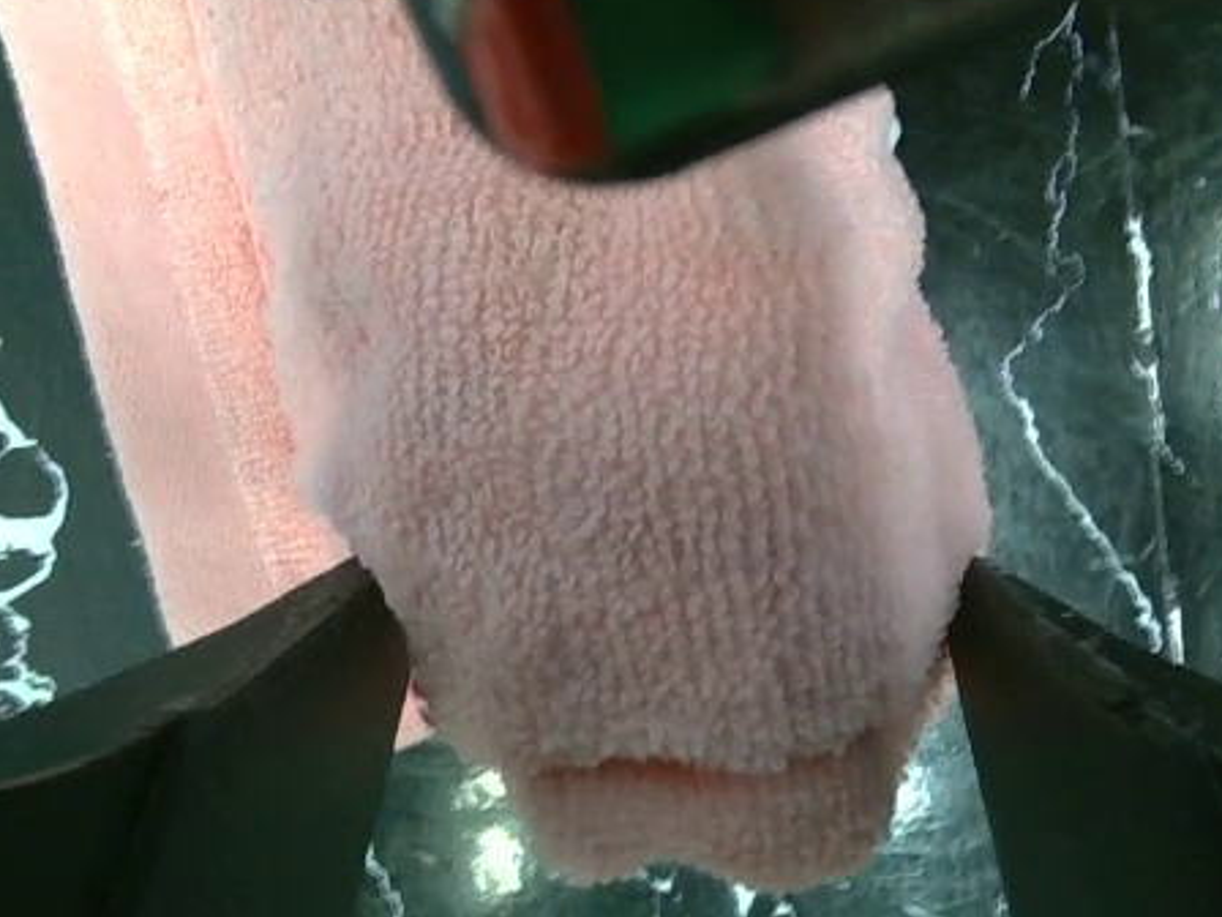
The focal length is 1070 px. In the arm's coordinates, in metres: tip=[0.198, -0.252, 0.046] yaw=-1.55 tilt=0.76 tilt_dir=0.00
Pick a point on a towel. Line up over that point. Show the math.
Towel: at (639, 440)
Spot straight below the gripper: (680, 587)
Gap right in the image ~ -0.004 m
Gap up in the image ~ 0.024 m
Image right, in the arm's axes = (cos(yaw), sin(yaw)) = (cos(-1.55), sin(-1.55)) = (0.021, -1.000)
Image up, in the arm's axes = (-sin(yaw), cos(yaw)) = (1.000, 0.021)
Move = gap right * image right + gap up * image up = -0.004 * (0.021, -1.000) + 0.024 * (1.000, 0.021) = (0.024, 0.005) m
Goal = tip + move = (0.198, -0.252) + (0.024, 0.005) = (0.222, -0.247) m
Distance to move = sqrt(0.024**2 + 0.005**2) = 0.025 m
Lined up already (within 0.02 m)? 0.025 >= 0.02, so no
